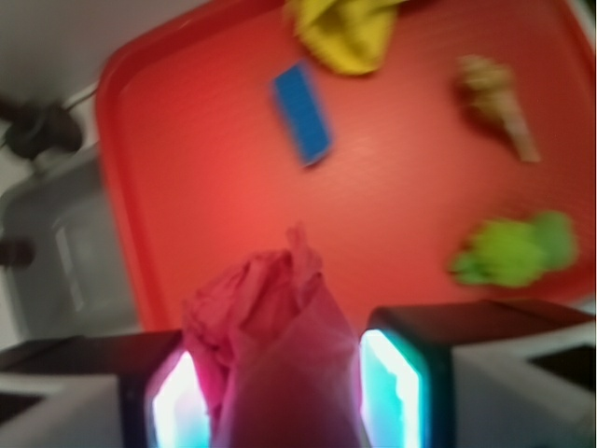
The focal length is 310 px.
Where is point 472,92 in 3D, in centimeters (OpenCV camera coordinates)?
(12.6, -9.1, 19.6)

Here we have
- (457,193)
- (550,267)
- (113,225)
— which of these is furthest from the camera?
(113,225)

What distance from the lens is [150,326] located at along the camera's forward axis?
0.238 meters

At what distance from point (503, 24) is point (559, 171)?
0.383ft

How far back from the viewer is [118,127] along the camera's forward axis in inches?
10.14

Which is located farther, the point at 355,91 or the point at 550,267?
the point at 355,91

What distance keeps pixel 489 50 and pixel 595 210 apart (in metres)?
0.141

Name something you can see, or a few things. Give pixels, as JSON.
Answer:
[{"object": "red paper", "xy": [266, 327]}]

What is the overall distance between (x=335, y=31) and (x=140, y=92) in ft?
0.550

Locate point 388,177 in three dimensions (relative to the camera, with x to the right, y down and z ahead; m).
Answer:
(0.077, -0.037, 0.224)

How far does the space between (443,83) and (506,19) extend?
0.240 feet

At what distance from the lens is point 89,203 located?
265mm

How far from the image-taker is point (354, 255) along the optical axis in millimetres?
228

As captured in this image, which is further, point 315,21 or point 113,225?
point 113,225

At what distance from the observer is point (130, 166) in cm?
25.8

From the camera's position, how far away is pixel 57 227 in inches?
10.65

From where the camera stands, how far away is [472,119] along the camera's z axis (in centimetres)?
21.4

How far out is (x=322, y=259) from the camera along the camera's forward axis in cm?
23.2
